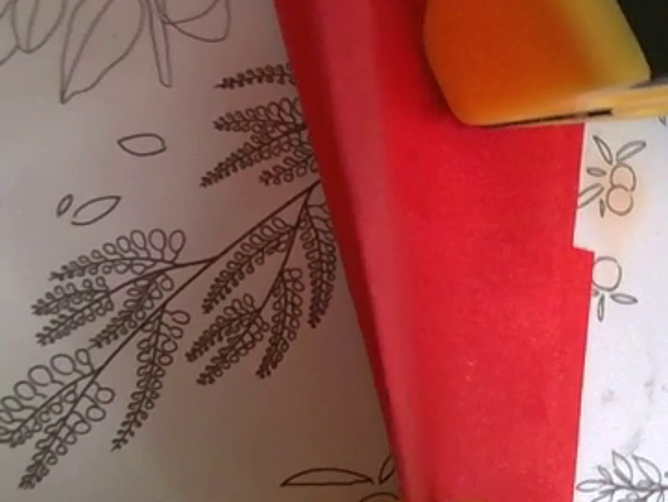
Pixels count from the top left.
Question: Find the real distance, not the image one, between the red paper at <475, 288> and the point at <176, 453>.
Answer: 4.6 centimetres

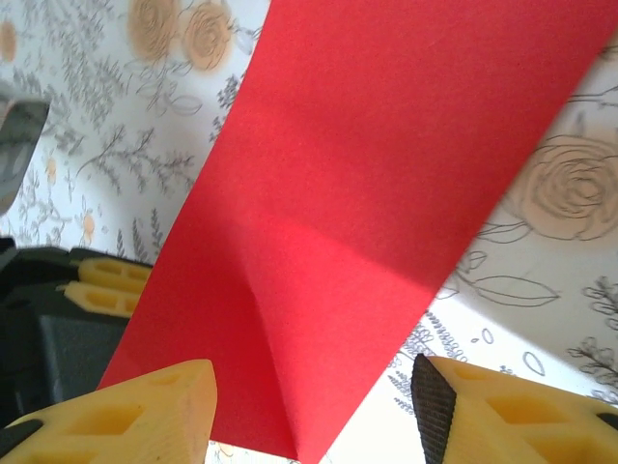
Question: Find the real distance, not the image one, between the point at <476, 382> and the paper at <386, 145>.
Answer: 7.1 centimetres

